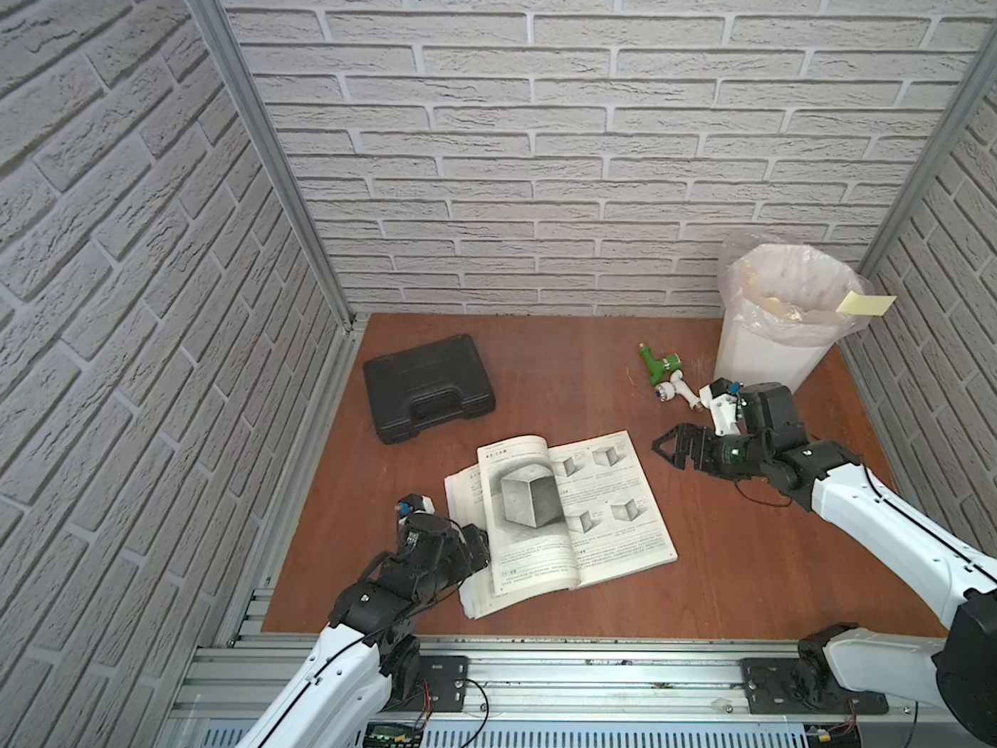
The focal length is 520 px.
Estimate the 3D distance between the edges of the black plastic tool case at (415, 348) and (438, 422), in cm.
16.9
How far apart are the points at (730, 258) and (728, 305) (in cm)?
9.3
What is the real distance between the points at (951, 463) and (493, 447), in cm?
80.6
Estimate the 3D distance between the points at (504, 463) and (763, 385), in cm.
45.6
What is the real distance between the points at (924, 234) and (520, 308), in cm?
84.0
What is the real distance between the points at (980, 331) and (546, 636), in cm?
85.1
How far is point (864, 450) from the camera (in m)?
1.017
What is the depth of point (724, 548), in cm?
89.0
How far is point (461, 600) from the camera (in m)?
0.823
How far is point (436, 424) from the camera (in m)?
1.015
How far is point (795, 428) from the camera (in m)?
0.657
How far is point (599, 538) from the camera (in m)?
0.887
